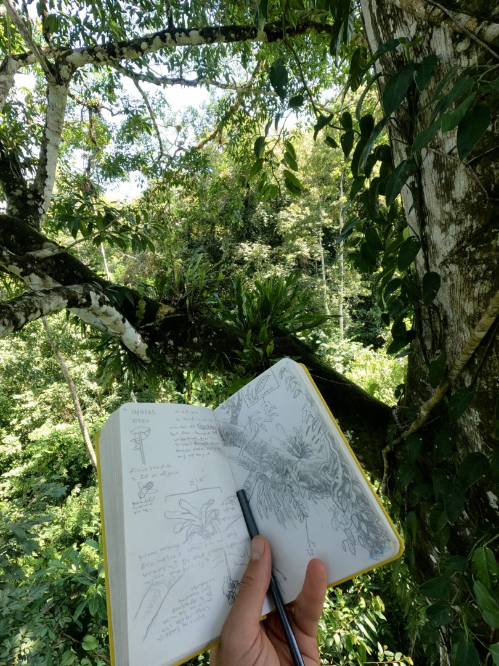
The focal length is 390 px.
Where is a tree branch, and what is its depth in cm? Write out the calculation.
Position in the image: (176, 40)
Edge pixels: (16, 58), (328, 24)
Span in pixels = sqrt((328 - 16)^2 + (58 - 24)^2) = 314 px
Actual span: about 250.7 cm
Distance = focal length * actual span / span in pixels = 390 * 250.7 / 314 = 311.4 cm
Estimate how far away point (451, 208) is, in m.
1.374
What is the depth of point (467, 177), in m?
1.318
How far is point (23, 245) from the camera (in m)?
2.546
